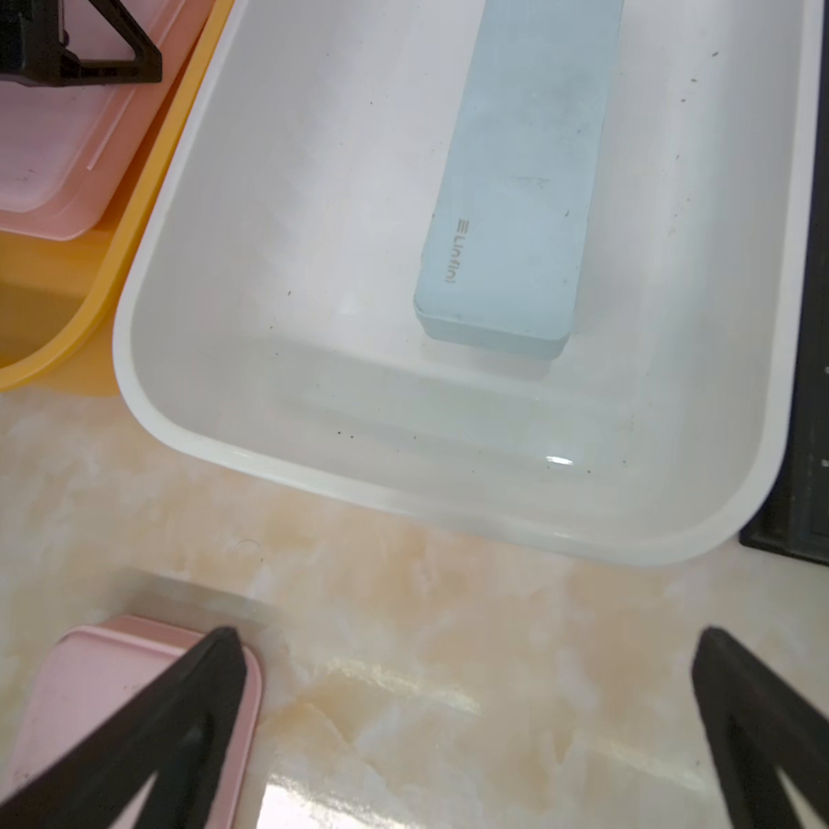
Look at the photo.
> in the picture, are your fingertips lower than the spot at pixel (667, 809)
no
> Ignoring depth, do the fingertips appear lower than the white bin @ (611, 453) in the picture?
yes
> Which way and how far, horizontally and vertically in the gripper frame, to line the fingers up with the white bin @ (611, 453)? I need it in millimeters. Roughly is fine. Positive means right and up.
66, -34
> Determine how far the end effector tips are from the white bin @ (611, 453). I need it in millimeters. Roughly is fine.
147
